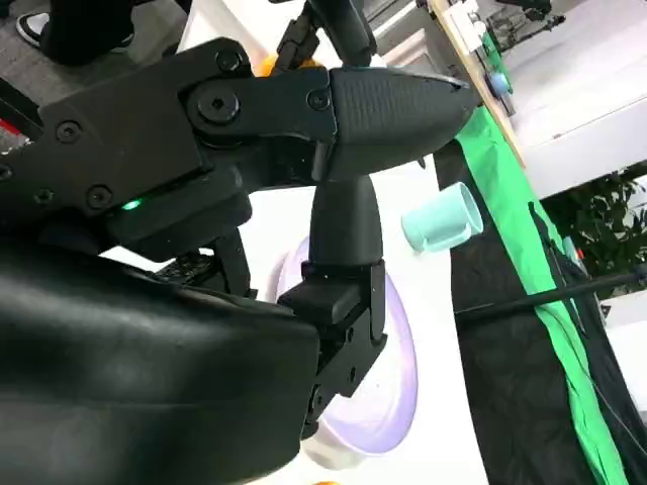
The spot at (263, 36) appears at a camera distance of 0.440 m.
